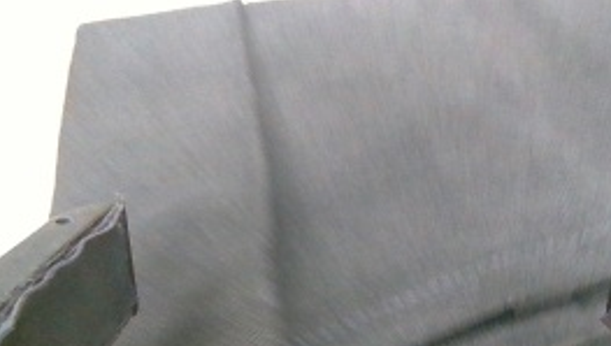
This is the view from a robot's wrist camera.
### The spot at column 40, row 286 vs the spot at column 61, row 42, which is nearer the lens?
spot at column 40, row 286

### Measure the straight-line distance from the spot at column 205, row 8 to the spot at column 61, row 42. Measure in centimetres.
6.4

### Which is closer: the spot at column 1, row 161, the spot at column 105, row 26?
spot at column 1, row 161

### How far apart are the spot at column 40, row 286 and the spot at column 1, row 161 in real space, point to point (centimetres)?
15.2

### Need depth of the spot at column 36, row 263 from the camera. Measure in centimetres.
7.3

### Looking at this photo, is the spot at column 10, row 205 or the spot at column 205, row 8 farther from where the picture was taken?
spot at column 205, row 8

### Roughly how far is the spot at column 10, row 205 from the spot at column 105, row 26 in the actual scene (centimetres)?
9.2

